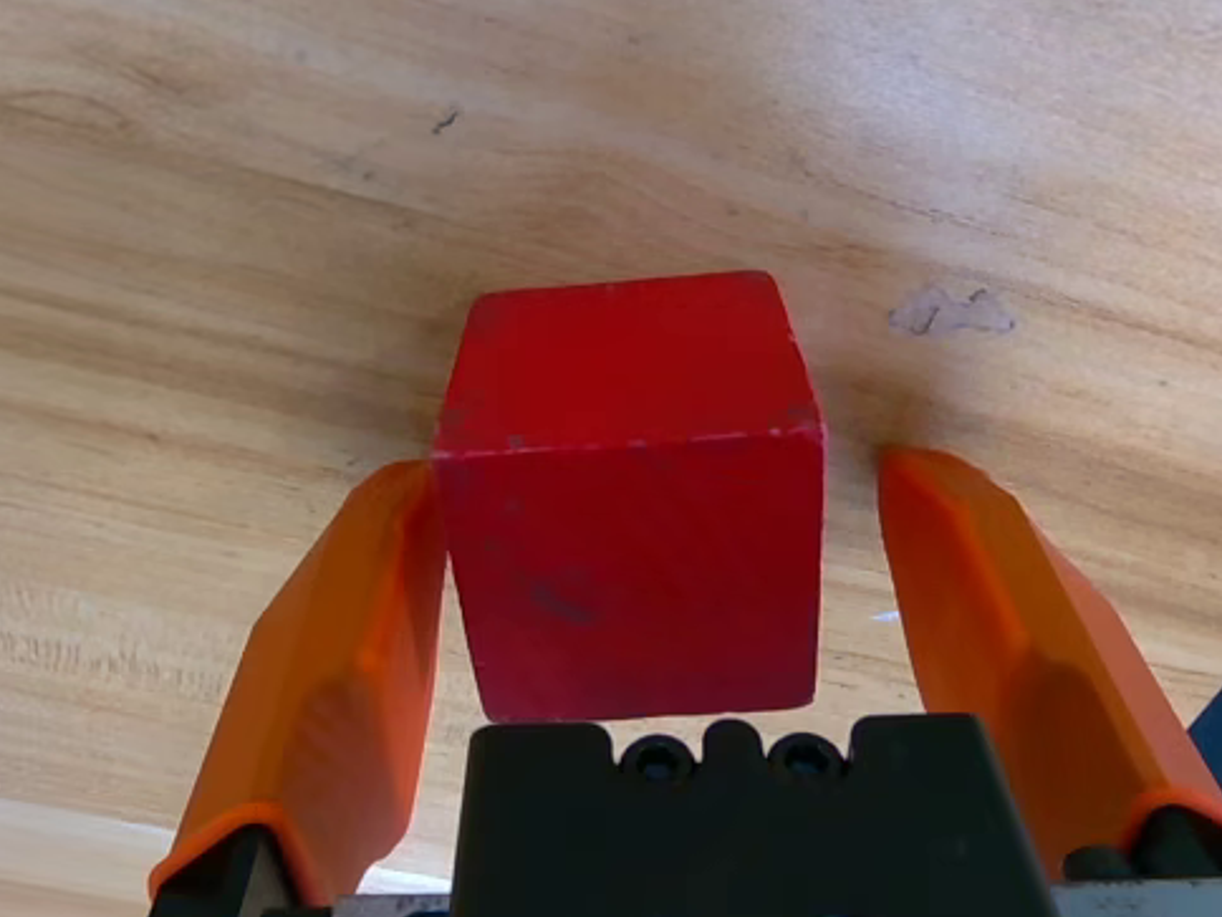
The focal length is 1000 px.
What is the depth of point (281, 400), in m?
0.144
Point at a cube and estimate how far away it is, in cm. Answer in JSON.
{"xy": [632, 493], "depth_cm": 10.0}
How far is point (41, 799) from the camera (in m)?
0.193
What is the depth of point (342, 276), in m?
0.133
